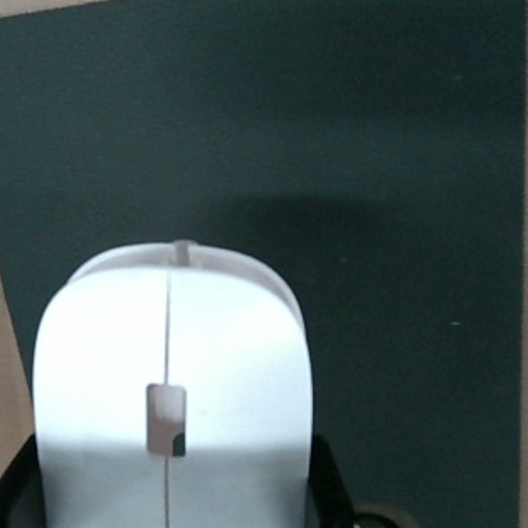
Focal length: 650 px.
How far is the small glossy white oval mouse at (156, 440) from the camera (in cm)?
12.9
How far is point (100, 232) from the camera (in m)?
0.199
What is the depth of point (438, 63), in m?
0.175
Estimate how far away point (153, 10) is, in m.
0.178
